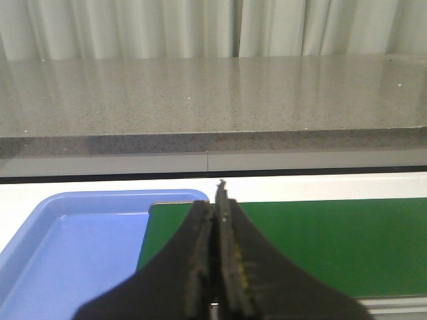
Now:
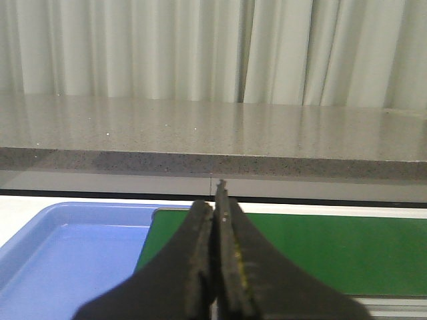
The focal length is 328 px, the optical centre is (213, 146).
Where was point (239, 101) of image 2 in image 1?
[234, 55]
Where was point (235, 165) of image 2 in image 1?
[231, 142]
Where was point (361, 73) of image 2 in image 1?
[364, 18]
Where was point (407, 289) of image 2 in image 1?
[404, 286]
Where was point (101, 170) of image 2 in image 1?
[95, 154]
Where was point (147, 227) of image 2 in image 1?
[146, 216]
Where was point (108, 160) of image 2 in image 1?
[100, 144]
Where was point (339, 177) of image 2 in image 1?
[338, 147]
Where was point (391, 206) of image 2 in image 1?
[390, 171]
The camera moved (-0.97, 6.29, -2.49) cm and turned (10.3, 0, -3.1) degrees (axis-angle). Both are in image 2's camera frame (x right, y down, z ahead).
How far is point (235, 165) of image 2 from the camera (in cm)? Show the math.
Match in image 1: (231, 142)
Lens distortion: small
Without the rotation = (231, 142) rotated by (-10.3, 0, 3.1) degrees = (230, 202)
Disparity in y = 202 - 165 = 37 px
Pixels from centre = 202 - 146 = 56 px
Depth = (focal length * move down - pixels from centre * move ahead) / disparity = (328 * 6.29 - 56 * (-2.49)) / 37 = (2063.12 - (-139.44)) / 37 = 2202.56 / 37 = 59.5 cm
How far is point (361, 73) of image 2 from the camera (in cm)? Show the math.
Match in image 1: (364, 18)
Lens distortion: small
Without the rotation = (364, 18) rotated by (-10.3, 0, 3.1) degrees = (361, 90)
Disparity in y = 90 - 73 = 17 px
Pixels from centre = 90 - 146 = -56 px
Depth = (focal length * move down - pixels from centre * move ahead) / disparity = (328 * 6.29 - (-56) * (-2.49)) / 17 = (2063.12 - 139.44) / 17 = 1923.68 / 17 = 113.2 cm
